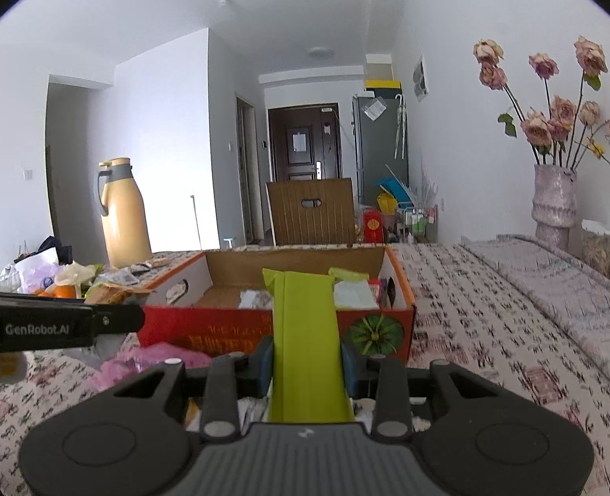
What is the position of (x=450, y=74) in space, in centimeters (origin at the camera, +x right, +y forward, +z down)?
(86.1, 139.0, -106.5)

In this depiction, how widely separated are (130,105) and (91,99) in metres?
0.811

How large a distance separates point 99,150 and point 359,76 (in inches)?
152.99

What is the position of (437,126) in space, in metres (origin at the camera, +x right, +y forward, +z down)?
(0.934, 1.821, -0.881)

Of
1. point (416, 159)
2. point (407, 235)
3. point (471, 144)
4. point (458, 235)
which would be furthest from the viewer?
point (416, 159)

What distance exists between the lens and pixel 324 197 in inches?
52.66

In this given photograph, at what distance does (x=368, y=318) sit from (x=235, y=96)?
3.807m

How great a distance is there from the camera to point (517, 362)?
0.793ft

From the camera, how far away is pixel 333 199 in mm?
1339

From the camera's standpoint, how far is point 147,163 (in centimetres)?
282.9

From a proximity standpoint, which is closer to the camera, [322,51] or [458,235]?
[458,235]

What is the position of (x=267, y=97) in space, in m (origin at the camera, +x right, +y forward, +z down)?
(-0.628, 4.528, -2.580)

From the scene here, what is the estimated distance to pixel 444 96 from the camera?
5.165 feet

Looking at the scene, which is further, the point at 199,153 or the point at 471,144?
the point at 199,153

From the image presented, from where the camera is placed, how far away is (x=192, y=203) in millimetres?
2882

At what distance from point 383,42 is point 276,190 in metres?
2.906

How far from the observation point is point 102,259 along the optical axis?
10.573 feet

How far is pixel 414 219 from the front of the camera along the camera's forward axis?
1.954m

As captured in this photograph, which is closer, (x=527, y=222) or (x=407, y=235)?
(x=527, y=222)

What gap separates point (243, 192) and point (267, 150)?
1.225 metres

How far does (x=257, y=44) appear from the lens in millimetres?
3062

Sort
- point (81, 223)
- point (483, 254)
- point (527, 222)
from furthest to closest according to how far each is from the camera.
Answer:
point (81, 223) → point (527, 222) → point (483, 254)

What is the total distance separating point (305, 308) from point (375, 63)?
4.110m
